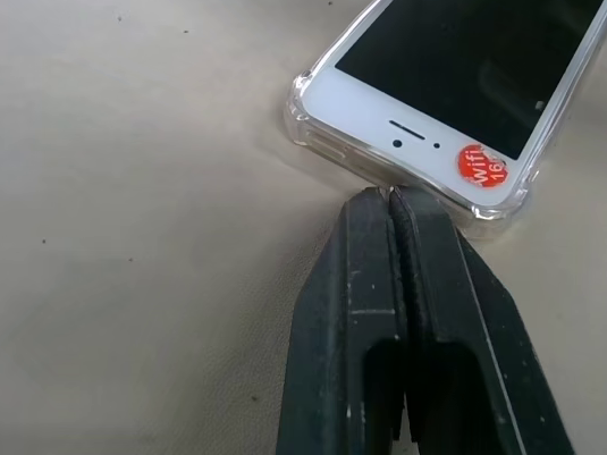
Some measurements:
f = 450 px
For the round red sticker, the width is 1.2 centimeters.
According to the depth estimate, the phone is 11.5 centimeters from the camera.
